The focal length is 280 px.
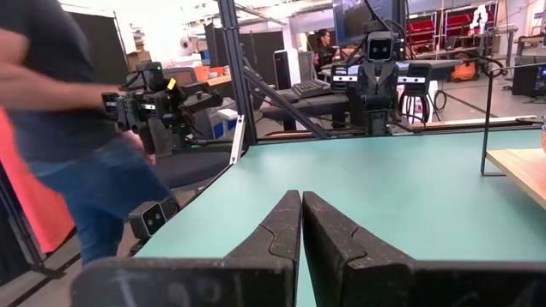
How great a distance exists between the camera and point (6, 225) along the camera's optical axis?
178.1cm

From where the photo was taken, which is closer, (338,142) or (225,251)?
(225,251)

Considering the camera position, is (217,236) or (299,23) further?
(299,23)

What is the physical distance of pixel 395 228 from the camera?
391 mm

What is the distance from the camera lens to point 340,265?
61mm

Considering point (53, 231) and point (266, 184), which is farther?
point (53, 231)

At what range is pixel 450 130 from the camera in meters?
0.73

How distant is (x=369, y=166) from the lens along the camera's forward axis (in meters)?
0.60

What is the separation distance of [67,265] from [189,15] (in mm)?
3480

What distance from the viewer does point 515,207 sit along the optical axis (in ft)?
1.28

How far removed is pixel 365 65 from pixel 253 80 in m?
0.34

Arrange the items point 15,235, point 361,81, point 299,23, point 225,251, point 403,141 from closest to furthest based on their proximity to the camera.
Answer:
point 225,251
point 361,81
point 403,141
point 15,235
point 299,23

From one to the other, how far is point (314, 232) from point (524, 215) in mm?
443

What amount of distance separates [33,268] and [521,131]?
269.8cm

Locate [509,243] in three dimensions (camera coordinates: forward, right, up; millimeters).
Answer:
(327, 285, -109)

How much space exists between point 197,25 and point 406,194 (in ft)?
14.22

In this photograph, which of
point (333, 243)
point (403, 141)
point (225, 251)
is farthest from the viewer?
point (403, 141)

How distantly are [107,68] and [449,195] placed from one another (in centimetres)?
316.0

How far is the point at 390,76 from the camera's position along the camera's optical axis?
532 mm

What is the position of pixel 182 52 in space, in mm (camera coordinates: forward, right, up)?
(3985, -1309, 1458)

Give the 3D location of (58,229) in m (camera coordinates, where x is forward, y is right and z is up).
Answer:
(2.036, -1.593, -0.565)

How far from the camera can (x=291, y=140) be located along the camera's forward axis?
33.96 inches

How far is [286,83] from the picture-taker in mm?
2118
